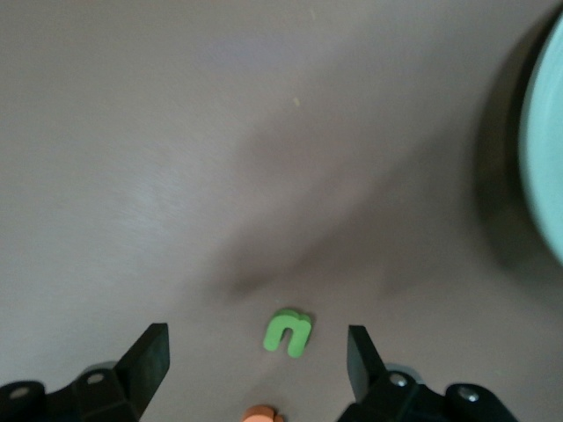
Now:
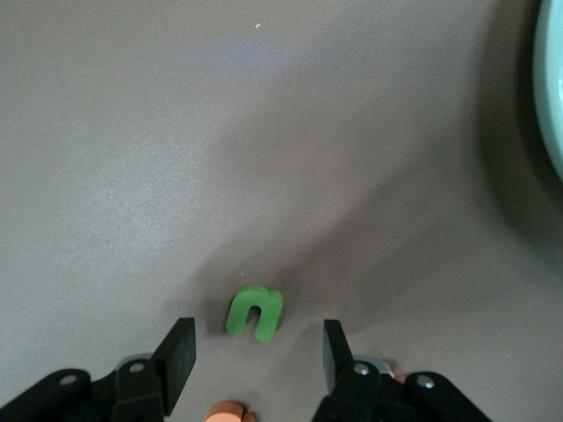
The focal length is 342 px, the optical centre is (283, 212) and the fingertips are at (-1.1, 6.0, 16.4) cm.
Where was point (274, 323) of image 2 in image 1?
[304, 341]
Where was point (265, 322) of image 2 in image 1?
[296, 341]
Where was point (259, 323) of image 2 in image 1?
[290, 341]
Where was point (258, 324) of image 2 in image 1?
[290, 342]
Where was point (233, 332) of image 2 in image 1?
[269, 348]
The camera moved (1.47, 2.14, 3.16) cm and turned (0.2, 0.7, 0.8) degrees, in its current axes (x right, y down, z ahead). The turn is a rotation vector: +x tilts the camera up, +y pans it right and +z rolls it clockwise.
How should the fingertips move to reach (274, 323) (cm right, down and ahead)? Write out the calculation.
In image 1: (304, 341)
Lens distortion: small
Corrected for the turn = (304, 341) rotated by (-0.2, -0.7, -0.8) degrees = (302, 342)
Disparity in x = 302 - 274 = 28 px
Pixels from centre = 302 - 283 = 19 px
Depth = (focal length * move right - pixels from centre * move ahead) / disparity = (342 * 1.47 - 19 * 3.16) / 28 = (502.74 - 60.04) / 28 = 442.7 / 28 = 15.8 cm
Right of the camera = (x - centre x) * depth / focal length = (274 - 283) * 15.8 / 342 = -0.4 cm
Down from the camera = (y - centre y) * depth / focal length = (323 - 212) * 15.8 / 342 = 5.1 cm
From the fingertips = (right, down, depth) - fingertips = (-0.4, 5.1, 15.8) - (-1.1, 6.0, 16.4) = (0.7, -0.9, -0.6) cm
Between the fingers? yes
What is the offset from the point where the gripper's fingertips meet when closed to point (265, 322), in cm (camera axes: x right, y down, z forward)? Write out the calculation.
In image 1: (296, 341)
Lens distortion: small
Corrected for the turn = (296, 341) rotated by (-0.2, -0.7, -0.8) degrees = (294, 342)
Disparity in x = 294 - 265 = 29 px
Pixels from centre = 294 - 283 = 11 px
Depth = (focal length * move right - pixels from centre * move ahead) / disparity = (342 * 1.47 - 11 * 3.16) / 29 = (502.74 - 34.76) / 29 = 467.98 / 29 = 16.1 cm
Right of the camera = (x - centre x) * depth / focal length = (265 - 283) * 16.1 / 342 = -0.8 cm
Down from the camera = (y - centre y) * depth / focal length = (322 - 212) * 16.1 / 342 = 5.2 cm
From the fingertips = (right, down, depth) - fingertips = (-0.8, 5.2, 16.1) - (-1.1, 6.0, 16.4) = (0.3, -0.8, -0.3) cm
Between the fingers? yes
